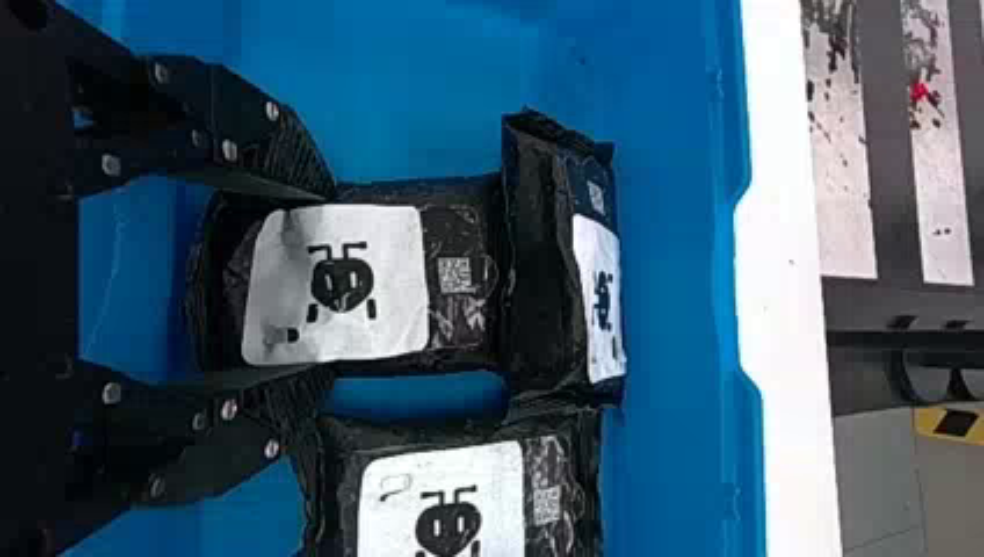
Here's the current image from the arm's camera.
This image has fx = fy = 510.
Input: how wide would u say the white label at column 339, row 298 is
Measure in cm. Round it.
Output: About 6 centimetres
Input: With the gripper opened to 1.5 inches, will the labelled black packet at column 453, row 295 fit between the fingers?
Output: No
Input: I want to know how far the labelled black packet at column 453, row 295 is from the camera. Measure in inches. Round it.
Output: About 8 inches
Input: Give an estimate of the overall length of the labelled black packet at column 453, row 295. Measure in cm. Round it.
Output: About 11 centimetres
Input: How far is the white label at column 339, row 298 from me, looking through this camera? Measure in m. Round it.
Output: About 0.17 metres
